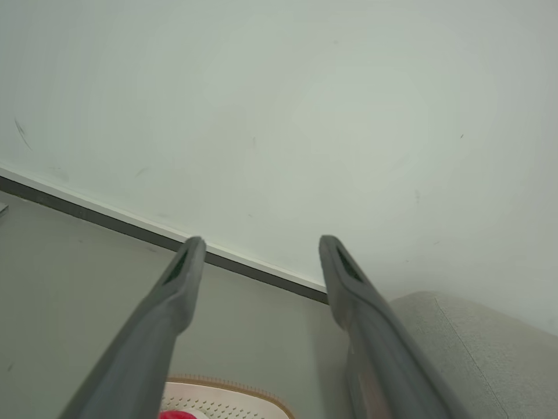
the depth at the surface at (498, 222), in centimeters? Roughly 81 cm.
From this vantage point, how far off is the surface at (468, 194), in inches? Maybe 30 in.
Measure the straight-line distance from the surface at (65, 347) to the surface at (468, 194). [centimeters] It's about 95 cm.
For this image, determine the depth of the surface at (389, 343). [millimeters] About 67 mm.
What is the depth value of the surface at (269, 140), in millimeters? Approximately 636 mm.
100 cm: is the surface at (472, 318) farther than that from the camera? Nope.
